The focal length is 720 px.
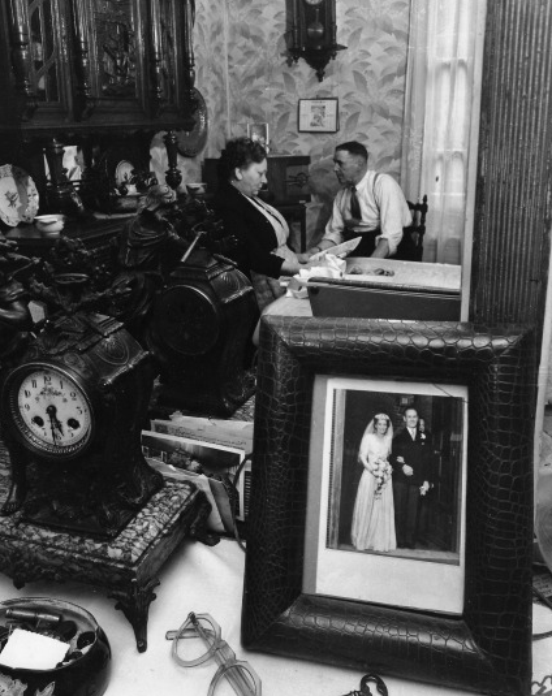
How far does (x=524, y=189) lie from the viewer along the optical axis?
2.34ft

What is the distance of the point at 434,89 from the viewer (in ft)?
5.13

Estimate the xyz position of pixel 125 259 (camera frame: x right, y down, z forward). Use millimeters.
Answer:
(-242, -142, 1150)

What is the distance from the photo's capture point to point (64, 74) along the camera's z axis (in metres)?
2.45

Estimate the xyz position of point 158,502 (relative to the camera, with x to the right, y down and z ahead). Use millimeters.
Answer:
(-154, 203, 929)

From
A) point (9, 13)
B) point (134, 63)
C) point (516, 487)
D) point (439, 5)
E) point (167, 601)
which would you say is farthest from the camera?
point (134, 63)

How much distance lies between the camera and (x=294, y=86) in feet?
8.17

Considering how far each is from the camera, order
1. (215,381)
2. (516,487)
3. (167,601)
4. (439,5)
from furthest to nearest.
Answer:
1. (439,5)
2. (215,381)
3. (167,601)
4. (516,487)

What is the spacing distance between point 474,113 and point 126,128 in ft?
7.43

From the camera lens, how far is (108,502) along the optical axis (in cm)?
89

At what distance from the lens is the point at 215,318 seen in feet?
3.83

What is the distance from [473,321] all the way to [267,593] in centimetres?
36

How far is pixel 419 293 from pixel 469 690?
1.44 ft

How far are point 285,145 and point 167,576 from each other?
2.18 meters

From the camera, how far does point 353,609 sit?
73cm

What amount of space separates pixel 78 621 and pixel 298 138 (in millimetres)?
2247

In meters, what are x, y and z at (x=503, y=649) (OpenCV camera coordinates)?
(0.22, 0.29, 0.69)

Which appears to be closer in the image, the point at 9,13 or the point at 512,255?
the point at 512,255

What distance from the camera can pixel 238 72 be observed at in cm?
286

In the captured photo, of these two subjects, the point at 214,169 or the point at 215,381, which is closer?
the point at 215,381

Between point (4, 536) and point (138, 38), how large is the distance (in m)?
2.39

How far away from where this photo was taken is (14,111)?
2.26m

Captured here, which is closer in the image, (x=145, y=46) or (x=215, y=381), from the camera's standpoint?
(x=215, y=381)
